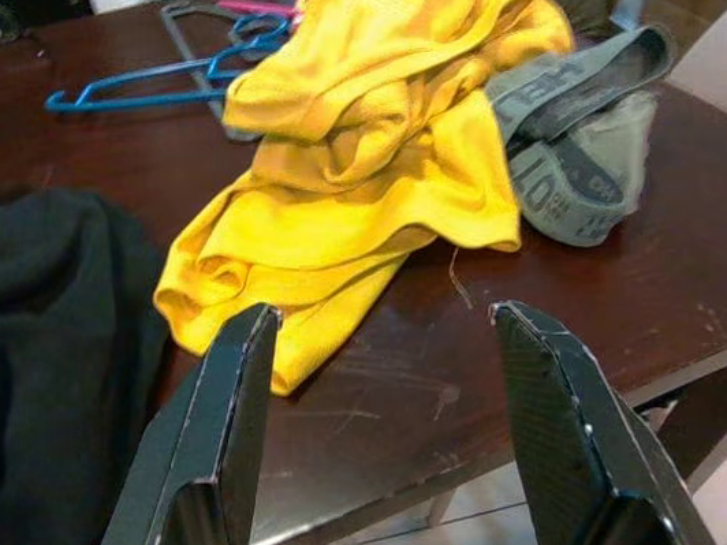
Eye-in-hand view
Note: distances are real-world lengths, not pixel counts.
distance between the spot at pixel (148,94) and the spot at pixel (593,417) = 0.554 m.
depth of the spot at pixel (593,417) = 0.074 m.
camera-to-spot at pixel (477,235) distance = 0.330 m.
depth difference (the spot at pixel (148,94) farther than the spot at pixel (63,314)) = 0.274 m.
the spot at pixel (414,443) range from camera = 0.255 m.
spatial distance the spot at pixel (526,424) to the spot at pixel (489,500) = 0.984 m.
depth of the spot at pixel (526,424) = 0.093 m.
